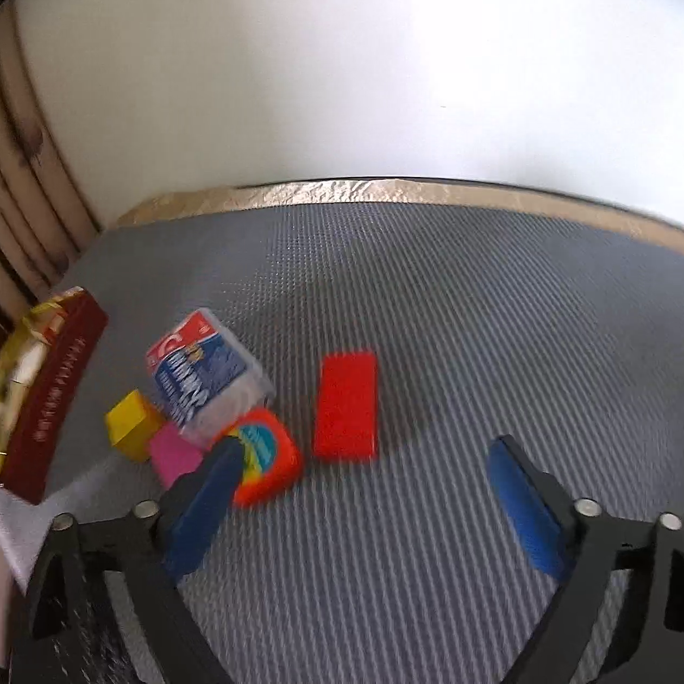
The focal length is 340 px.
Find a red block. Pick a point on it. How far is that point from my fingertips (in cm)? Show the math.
Where the fingertips would meet: pixel (367, 442), depth ≈ 12.9 cm
Red block: pixel (346, 406), depth ≈ 17.0 cm
Forward = object depth - fingertip depth = 17.0 - 12.9 = 4.1 cm
Right of the fingertips ≈ -1.1 cm
Down from the fingertips ≈ -0.8 cm
Distance = √(forward² + right² + down²) = √(4.1² + (-1.1)² + (-0.8)²) = 4.3 cm
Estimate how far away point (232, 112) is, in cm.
34.7
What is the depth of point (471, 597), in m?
0.111
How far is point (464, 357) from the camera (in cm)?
19.0
